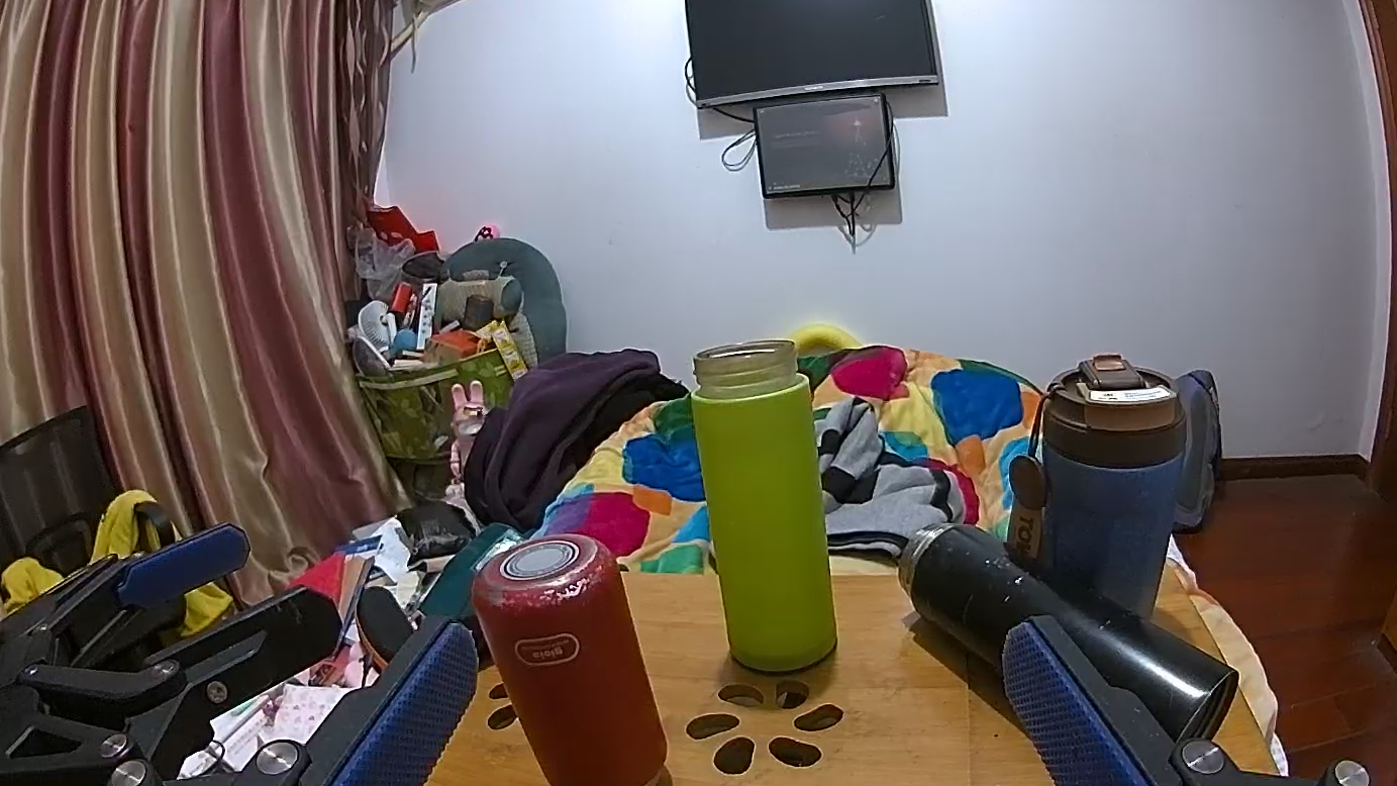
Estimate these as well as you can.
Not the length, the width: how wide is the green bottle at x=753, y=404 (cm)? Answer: 6.1
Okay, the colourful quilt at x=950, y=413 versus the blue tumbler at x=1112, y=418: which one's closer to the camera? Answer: blue tumbler
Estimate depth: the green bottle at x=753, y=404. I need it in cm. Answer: 29.9
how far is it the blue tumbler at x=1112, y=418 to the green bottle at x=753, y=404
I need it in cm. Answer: 17.6
